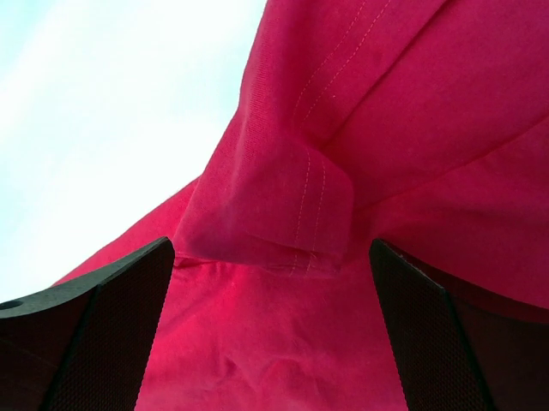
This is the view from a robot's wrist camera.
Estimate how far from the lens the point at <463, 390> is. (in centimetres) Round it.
8 cm

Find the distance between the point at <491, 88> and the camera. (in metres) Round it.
0.12 m

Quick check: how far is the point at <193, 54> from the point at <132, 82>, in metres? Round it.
0.05 m

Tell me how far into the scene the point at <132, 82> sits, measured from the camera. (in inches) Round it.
8 in

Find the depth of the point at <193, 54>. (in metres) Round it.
0.18 m

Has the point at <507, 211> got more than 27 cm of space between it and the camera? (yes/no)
no

